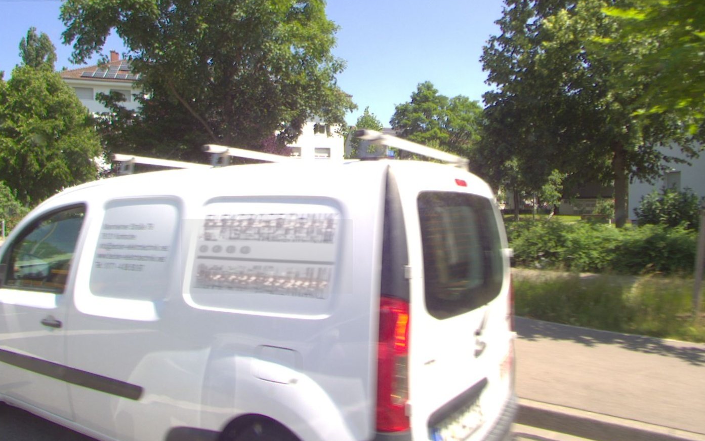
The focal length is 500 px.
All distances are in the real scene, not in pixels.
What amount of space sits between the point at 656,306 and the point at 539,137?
8793 mm

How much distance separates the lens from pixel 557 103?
48.2 ft

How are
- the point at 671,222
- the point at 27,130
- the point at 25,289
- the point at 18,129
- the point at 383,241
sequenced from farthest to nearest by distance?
1. the point at 18,129
2. the point at 27,130
3. the point at 671,222
4. the point at 25,289
5. the point at 383,241

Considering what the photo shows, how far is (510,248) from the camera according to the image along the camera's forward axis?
3.03 meters

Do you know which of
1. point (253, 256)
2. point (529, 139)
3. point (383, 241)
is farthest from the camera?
point (529, 139)

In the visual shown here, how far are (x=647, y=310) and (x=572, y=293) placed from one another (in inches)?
33.1

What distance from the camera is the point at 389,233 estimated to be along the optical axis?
1.91m

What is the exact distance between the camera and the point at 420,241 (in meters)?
1.97

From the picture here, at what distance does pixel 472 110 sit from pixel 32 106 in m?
52.6

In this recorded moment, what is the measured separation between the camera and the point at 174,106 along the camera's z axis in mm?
17121

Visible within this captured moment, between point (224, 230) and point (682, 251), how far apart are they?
9.42 m

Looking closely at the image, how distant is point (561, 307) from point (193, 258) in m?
5.30

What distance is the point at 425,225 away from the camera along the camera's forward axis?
192 centimetres

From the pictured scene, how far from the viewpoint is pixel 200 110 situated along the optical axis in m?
17.2

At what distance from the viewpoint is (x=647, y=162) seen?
13328 mm

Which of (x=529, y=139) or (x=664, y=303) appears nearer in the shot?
(x=664, y=303)

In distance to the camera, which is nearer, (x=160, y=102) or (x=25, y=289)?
(x=25, y=289)

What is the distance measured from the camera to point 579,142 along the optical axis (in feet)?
46.5

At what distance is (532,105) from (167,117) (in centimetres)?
1173

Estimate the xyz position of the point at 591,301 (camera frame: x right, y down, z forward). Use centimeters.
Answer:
(304, 99, 641)

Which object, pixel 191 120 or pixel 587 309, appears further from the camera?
pixel 191 120

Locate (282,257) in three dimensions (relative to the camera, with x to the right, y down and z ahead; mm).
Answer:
(-304, 155, 2157)

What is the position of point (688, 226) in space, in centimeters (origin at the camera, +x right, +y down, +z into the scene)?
(687, 11, 1028)
